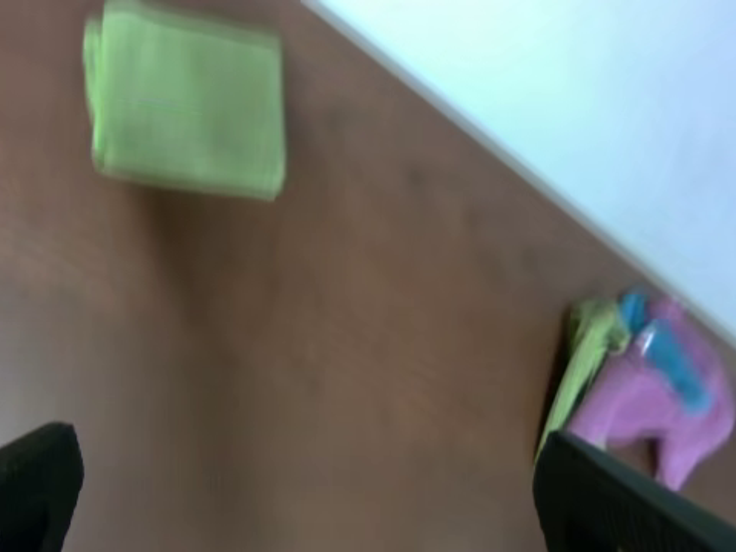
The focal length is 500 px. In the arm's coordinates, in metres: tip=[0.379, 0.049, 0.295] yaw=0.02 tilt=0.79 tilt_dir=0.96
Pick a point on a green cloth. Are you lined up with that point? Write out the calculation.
Green cloth: at (183, 71)
Going straight down, the gripper lands at: (83, 378)
Gap right in the image ~ 0.051 m
Gap up in the image ~ 0.240 m
Image right, in the arm's axes = (cos(yaw), sin(yaw)) = (cos(0.02), sin(0.02)) = (1.000, 0.020)
Image up, in the arm's axes = (-sin(yaw), cos(yaw)) = (-0.020, 1.000)
Move = gap right * image right + gap up * image up = 0.051 * (1.000, 0.020) + 0.240 * (-0.020, 1.000) = (0.046, 0.241) m
New position = tip + move = (0.379, 0.049) + (0.046, 0.241) = (0.425, 0.290) m
Length of the move = sqrt(0.046**2 + 0.241**2) = 0.245 m
Lined up (within 0.02 m)? 0.245 >= 0.02, so no
